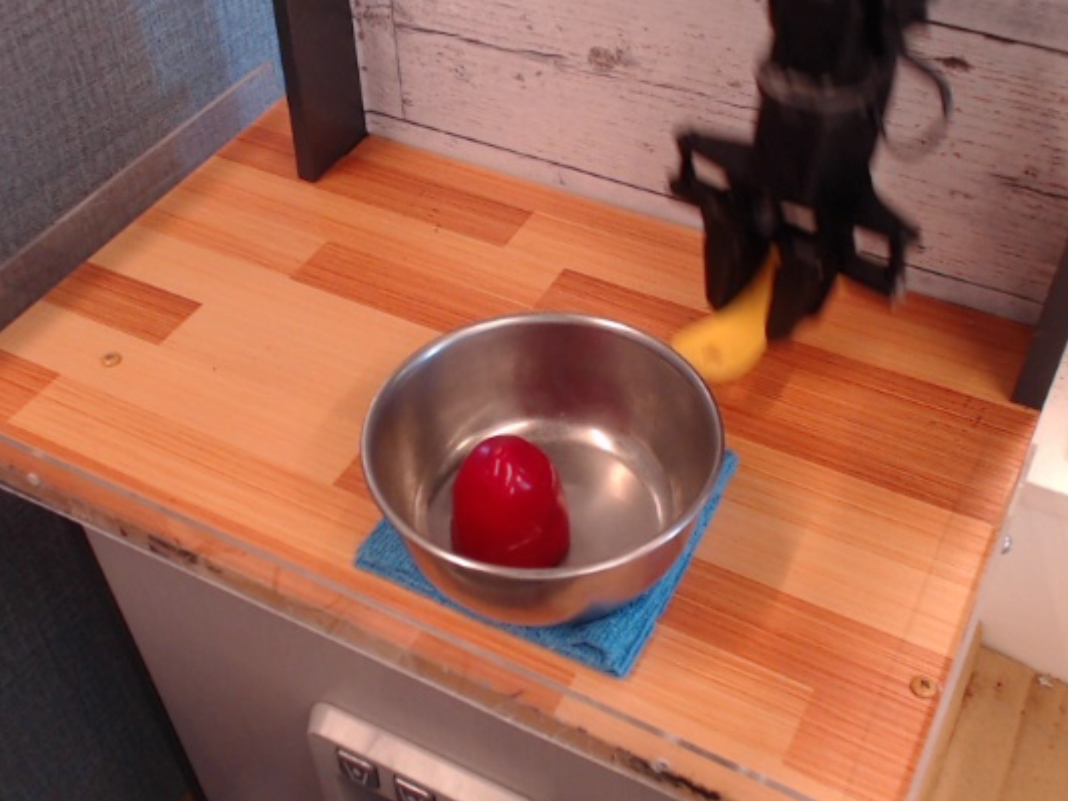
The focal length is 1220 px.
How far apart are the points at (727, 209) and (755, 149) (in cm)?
2.9
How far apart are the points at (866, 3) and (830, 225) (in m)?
0.09
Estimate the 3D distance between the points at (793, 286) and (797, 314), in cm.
1.3
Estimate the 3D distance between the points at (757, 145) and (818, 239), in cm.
4.1
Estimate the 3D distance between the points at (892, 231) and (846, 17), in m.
0.08
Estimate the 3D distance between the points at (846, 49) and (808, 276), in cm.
8.6
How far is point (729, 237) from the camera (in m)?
0.47
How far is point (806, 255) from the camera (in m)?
0.44
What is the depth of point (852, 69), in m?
0.41
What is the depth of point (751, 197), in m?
0.47
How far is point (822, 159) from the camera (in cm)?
42.5
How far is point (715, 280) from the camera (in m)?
0.48
